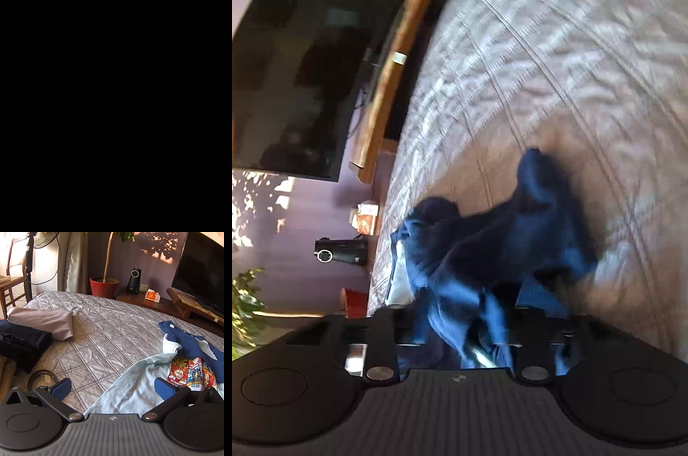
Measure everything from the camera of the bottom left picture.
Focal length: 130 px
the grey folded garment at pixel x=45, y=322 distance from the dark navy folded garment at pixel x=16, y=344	121 millimetres.
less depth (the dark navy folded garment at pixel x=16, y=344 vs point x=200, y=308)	The dark navy folded garment at pixel x=16, y=344.
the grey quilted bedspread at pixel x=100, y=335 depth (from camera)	357 millimetres.
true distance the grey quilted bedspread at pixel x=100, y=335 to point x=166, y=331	221 millimetres.
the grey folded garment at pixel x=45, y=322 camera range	293 millimetres.
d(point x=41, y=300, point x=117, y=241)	1098 millimetres.
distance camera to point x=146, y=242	963 millimetres.
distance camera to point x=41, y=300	482 millimetres.
